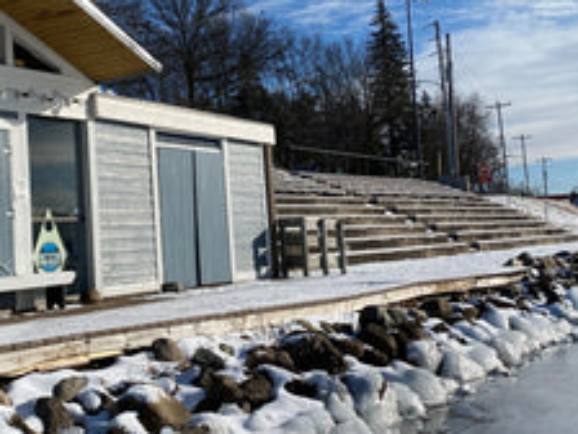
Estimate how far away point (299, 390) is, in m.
6.26
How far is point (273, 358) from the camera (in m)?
6.79
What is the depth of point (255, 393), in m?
6.06
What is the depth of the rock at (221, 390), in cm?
585.9
